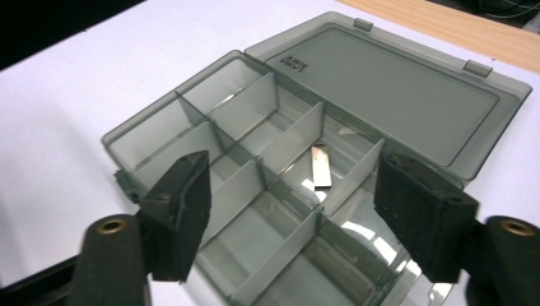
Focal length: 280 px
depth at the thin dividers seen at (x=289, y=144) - 19.2 centimeters
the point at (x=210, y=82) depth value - 23.1 centimeters
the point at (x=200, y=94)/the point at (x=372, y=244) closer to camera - the point at (x=372, y=244)
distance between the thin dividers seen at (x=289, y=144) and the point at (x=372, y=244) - 8.3 centimeters
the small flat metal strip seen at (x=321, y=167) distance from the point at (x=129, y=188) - 13.3 centimeters
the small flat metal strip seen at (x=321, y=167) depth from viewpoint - 20.5 centimeters
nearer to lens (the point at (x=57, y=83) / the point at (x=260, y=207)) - the point at (x=260, y=207)
